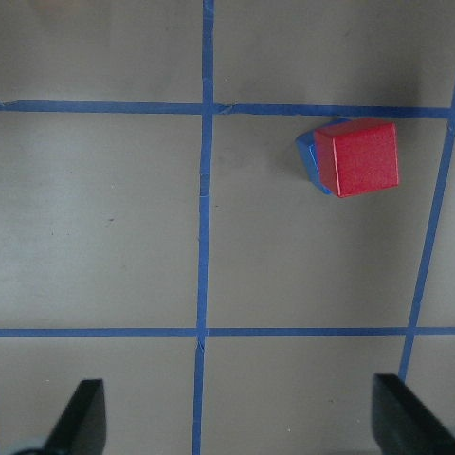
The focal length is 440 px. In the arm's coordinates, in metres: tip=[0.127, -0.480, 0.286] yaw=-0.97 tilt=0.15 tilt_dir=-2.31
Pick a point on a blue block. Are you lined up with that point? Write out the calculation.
Blue block: at (305, 141)
Spot straight below the gripper: (204, 210)
Offset right in the picture ≈ 0.092 m
Offset up in the picture ≈ 0.068 m
Picture right, in the arm's axes = (cos(yaw), sin(yaw)) = (cos(-0.97), sin(-0.97)) = (0.565, -0.825)
Picture up, in the arm's axes = (-sin(yaw), cos(yaw)) = (0.825, 0.565)
Move = offset right · picture right + offset up · picture up = 0.092 · (0.565, -0.825) + 0.068 · (0.825, 0.565) = (0.108, -0.037) m
Target = tip + move = (0.127, -0.480) + (0.108, -0.037) = (0.235, -0.517) m
Distance to move = √(0.108² + (-0.037)²) = 0.114 m
Lined up (within 0.02 m)? 0.114 ≥ 0.02, so no
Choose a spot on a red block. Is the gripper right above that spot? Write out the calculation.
Red block: at (357, 149)
Spot straight below the gripper: (204, 210)
Offset right in the picture ≈ 0.112 m
Offset up in the picture ≈ 0.066 m
Picture right, in the arm's axes = (cos(yaw), sin(yaw)) = (cos(-0.97), sin(-0.97)) = (0.565, -0.825)
Picture up, in the arm's axes = (-sin(yaw), cos(yaw)) = (0.825, 0.565)
Move = offset right · picture right + offset up · picture up = 0.112 · (0.565, -0.825) + 0.066 · (0.825, 0.565) = (0.118, -0.055) m
Target = tip + move = (0.127, -0.480) + (0.118, -0.055) = (0.245, -0.535) m
Distance to move = √(0.118² + (-0.055)²) = 0.130 m
Lined up (within 0.02 m)? 0.130 ≥ 0.02, so no
